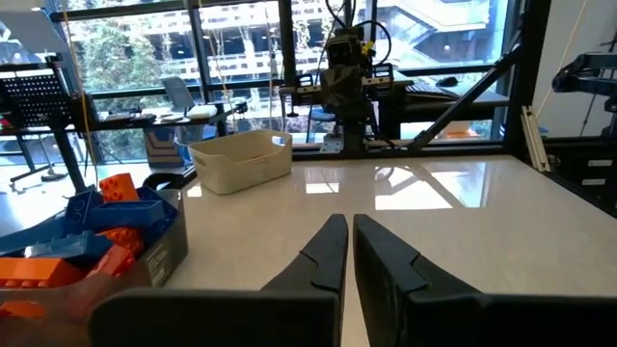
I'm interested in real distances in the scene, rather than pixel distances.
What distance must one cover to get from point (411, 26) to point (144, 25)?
2.90m

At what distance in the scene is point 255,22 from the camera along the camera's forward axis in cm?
332.8

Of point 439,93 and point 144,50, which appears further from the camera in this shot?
point 144,50

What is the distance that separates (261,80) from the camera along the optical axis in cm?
350.6

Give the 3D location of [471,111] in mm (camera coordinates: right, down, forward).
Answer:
(485, -199, 938)

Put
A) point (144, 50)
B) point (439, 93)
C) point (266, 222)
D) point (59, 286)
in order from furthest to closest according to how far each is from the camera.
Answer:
point (144, 50) → point (439, 93) → point (266, 222) → point (59, 286)

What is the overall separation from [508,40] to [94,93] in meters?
4.68

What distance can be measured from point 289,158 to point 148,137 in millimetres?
3611

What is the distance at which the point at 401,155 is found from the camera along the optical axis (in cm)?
73.5

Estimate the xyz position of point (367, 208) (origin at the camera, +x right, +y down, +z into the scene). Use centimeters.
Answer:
(9.2, 5.1, 50.7)

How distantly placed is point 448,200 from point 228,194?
1.310ft

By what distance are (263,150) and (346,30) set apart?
1.071 ft

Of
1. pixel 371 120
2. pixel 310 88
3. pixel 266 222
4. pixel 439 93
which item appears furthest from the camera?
pixel 439 93

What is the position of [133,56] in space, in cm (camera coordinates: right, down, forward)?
(-202.2, -137.2, 351.4)

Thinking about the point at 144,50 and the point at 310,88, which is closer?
the point at 310,88

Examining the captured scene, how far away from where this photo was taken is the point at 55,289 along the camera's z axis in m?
0.24

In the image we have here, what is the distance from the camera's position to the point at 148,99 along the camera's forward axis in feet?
11.99

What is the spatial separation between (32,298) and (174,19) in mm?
3820

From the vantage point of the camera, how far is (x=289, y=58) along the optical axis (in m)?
1.10

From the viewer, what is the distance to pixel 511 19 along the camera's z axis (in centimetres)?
315.9

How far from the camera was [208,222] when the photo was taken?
50.4cm

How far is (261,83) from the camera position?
351.5 centimetres

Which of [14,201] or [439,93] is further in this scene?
[14,201]
